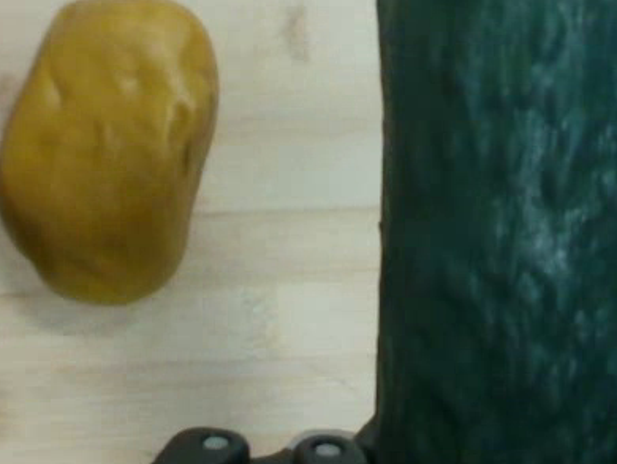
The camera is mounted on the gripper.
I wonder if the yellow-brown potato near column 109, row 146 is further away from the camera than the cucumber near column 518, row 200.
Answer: yes
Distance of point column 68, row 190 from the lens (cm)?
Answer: 26.3 cm
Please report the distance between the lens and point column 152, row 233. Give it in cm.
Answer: 27.1 cm
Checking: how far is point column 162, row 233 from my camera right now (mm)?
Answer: 273 mm
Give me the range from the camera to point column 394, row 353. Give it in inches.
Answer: 4.8 in
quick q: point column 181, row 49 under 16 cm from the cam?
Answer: no
